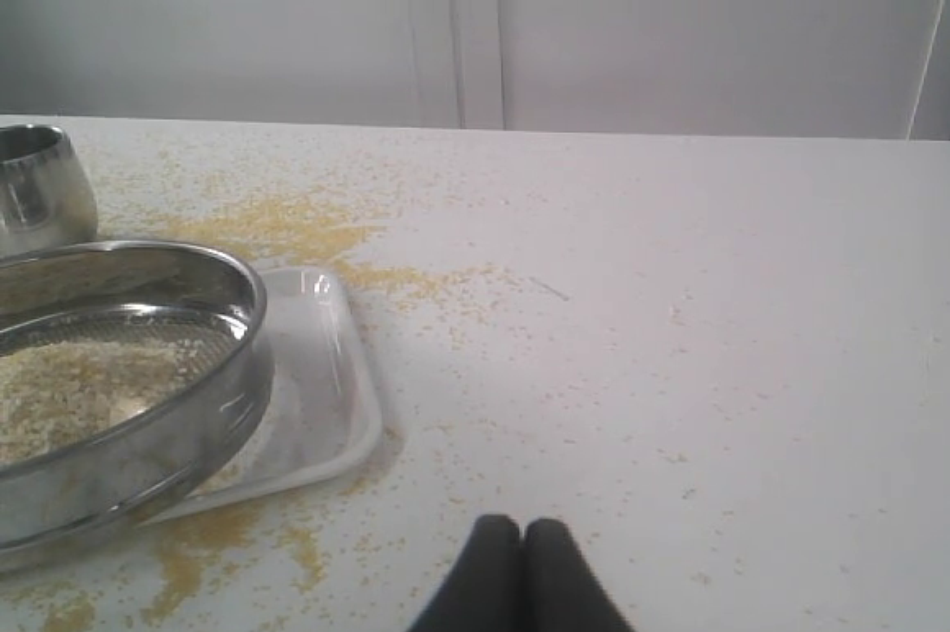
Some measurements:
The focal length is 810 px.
Query: Going 0.2 meters along the direction the fingers point: short of the sieve at (128, 298) still?
Result: yes
Query: is the sieve at (128, 298) more right than the gripper fingers
Result: no
Query: For alignment with the white tray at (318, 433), what lateral step should the arm take?
Result: 0.095 meters to the left
Query: Along the gripper's pointing direction, would the white tray lie beyond a 0.5 meters advance?
Result: no
